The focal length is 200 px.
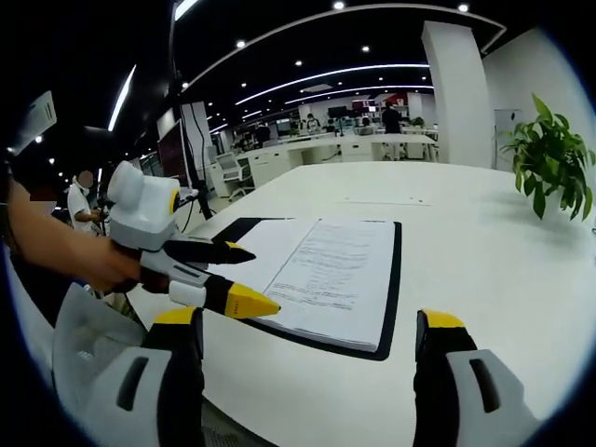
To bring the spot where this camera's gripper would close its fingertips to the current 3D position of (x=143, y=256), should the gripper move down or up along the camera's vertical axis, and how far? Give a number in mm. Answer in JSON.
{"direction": "up", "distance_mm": 37}

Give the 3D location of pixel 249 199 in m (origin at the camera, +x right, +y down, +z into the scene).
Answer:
(-0.236, -0.120, 0.791)

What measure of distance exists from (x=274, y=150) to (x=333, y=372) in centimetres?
289.9

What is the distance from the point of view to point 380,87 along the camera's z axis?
4.964 meters

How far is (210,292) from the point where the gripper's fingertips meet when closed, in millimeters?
87

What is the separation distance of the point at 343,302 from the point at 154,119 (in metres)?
6.050

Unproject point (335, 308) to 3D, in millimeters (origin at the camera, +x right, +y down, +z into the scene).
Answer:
(40, 106, 242)

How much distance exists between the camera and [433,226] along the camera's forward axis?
1.226ft

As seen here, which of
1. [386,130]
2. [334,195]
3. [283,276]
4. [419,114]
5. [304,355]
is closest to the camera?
[304,355]

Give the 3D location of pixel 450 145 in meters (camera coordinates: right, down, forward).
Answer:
(1.876, -1.076, 1.878)

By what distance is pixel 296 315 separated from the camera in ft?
0.802

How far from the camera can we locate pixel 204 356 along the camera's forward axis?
0.205 m

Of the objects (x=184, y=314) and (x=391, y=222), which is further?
(x=391, y=222)

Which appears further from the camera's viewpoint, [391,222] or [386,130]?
[386,130]

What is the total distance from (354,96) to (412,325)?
274.05 inches

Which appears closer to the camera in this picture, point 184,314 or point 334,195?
point 184,314

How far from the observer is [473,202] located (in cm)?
42.6

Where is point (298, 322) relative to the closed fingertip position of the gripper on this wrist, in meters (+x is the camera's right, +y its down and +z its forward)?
(-0.013, 0.059, 0.108)

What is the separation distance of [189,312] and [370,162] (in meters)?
1.107

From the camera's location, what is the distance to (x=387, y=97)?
517.1cm

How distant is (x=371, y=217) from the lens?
1.517 ft

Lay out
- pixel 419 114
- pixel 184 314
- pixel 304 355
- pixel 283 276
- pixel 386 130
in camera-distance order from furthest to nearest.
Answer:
pixel 419 114, pixel 386 130, pixel 283 276, pixel 304 355, pixel 184 314

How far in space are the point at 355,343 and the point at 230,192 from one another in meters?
3.631

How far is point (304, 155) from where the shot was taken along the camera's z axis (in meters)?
3.168

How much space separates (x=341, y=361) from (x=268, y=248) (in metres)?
0.284

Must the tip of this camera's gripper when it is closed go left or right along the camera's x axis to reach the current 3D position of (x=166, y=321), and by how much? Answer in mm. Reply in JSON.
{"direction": "left", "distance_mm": 76}

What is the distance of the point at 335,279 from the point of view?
292 mm
